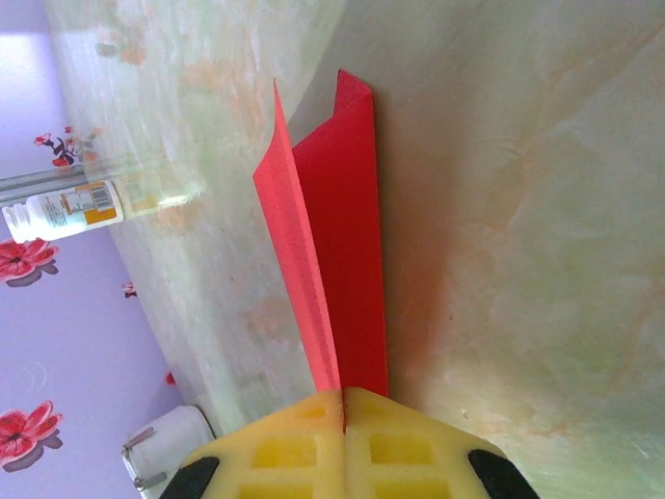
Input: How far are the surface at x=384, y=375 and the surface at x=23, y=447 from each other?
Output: around 70.3 centimeters
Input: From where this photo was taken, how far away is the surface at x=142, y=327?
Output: around 70.6 centimeters
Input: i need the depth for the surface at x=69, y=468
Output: around 59.8 centimeters
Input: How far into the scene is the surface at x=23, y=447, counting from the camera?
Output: around 58.5 centimeters
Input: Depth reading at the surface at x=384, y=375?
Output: around 12.8 centimeters
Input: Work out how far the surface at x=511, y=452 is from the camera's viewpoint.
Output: around 10.0 centimeters
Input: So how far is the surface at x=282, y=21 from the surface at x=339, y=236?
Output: around 6.4 centimeters
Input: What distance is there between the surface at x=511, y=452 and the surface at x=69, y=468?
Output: around 72.0 centimeters
